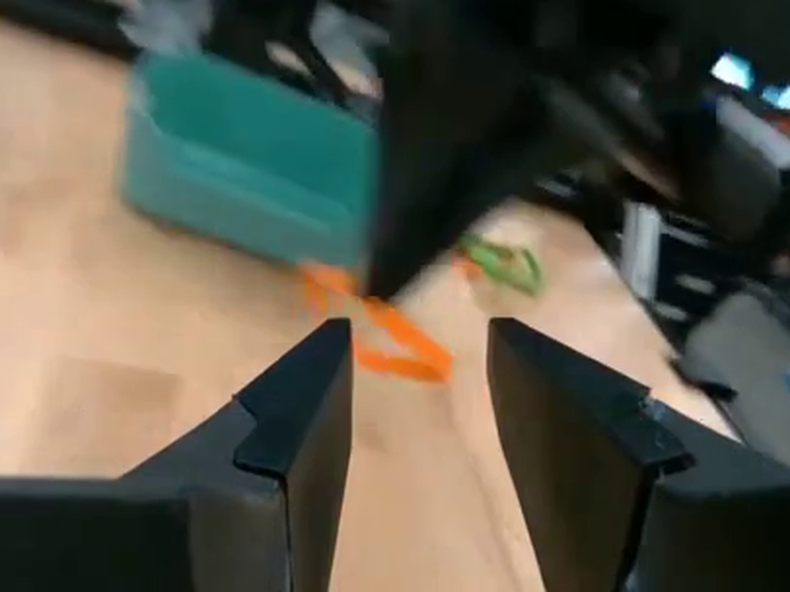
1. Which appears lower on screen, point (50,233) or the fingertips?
In the picture, the fingertips appear lower than point (50,233).
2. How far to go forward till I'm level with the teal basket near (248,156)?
Looks like 0.308 m.
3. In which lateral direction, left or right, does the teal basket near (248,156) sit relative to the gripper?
Looks like left.
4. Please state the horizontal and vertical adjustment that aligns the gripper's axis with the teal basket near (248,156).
Go 0.086 m left and 0.029 m down.
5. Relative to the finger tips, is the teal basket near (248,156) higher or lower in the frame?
In the frame, the teal basket near (248,156) appears higher than the finger tips.
